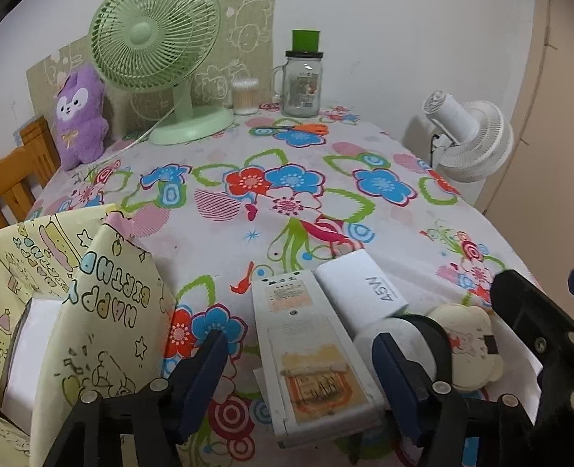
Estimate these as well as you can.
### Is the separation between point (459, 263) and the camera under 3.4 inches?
no

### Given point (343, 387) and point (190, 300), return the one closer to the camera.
point (343, 387)

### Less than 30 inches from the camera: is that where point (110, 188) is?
yes

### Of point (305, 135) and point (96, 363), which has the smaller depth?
point (96, 363)

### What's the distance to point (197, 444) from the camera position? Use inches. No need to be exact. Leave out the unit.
4

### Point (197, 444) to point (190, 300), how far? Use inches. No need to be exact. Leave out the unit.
4

